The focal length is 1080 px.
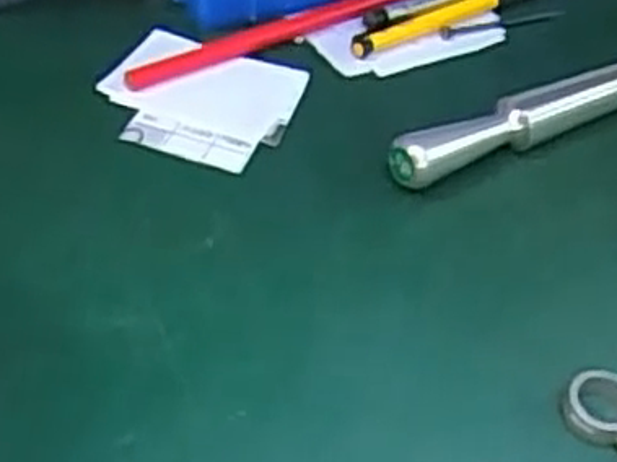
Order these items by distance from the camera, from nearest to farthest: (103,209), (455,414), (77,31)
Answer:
(455,414) < (103,209) < (77,31)

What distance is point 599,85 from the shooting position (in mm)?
485

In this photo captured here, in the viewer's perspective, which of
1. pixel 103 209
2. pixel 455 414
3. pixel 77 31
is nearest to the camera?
pixel 455 414

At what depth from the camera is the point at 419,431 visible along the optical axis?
0.364 meters

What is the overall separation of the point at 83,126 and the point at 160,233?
73 millimetres

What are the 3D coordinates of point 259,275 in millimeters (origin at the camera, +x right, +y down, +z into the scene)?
(-18, 17, 409)

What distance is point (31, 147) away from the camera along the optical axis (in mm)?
464

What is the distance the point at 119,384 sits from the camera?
1.217 feet

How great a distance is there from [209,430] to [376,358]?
0.066 meters

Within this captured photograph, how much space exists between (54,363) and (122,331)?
2.7 cm

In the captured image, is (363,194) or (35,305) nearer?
(35,305)

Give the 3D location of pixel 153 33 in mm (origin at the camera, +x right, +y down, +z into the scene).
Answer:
(-71, -91, 503)

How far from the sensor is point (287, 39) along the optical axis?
51.6 cm

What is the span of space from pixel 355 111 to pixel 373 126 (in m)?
0.014

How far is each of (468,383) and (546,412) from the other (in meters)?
0.029

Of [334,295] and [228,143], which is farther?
[228,143]

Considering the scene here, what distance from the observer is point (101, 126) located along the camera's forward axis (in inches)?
18.46

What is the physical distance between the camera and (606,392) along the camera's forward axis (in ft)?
1.214

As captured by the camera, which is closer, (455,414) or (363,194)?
(455,414)

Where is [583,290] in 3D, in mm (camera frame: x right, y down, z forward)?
(106, 23, 413)

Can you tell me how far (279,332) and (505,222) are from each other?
11.2 cm

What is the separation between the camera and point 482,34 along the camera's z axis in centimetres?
52.9

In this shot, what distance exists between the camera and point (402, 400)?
1.222 feet
